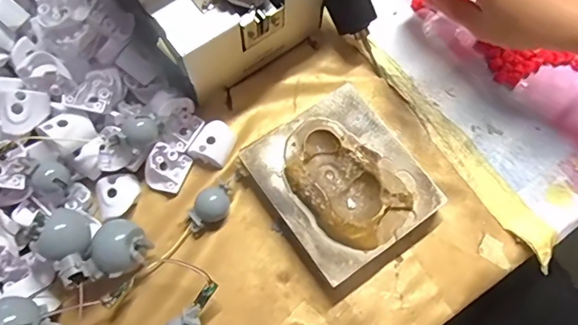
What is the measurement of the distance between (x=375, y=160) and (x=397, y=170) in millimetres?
18

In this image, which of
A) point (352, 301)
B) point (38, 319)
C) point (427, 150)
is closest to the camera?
point (38, 319)

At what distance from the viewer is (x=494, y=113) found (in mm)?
375

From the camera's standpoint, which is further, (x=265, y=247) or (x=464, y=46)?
(x=464, y=46)

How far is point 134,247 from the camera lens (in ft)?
1.023

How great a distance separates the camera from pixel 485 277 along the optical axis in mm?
334

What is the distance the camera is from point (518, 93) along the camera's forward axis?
0.383 meters

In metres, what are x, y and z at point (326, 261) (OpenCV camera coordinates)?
(0.025, 0.066, 0.312)

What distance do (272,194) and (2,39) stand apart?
219 millimetres

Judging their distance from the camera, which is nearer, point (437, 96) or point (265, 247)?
point (265, 247)

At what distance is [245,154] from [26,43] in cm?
17.8

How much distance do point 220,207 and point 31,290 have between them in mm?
134

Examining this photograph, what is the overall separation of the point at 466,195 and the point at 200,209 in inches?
7.77

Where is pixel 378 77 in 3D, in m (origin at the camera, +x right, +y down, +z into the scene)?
(0.074, -0.070, 0.385)

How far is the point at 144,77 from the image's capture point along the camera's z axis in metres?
0.368

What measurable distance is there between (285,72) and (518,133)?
19.2 centimetres

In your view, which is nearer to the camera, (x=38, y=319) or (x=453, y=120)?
(x=38, y=319)

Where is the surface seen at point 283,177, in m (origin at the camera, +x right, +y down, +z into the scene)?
(-0.004, 0.011, 0.333)

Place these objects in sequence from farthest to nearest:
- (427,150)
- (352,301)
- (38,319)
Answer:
(427,150)
(352,301)
(38,319)

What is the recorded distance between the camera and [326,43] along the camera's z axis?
396mm

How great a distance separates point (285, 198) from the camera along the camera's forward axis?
1.073 feet

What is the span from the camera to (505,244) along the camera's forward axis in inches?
13.42

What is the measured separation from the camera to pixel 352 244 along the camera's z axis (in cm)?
31.3
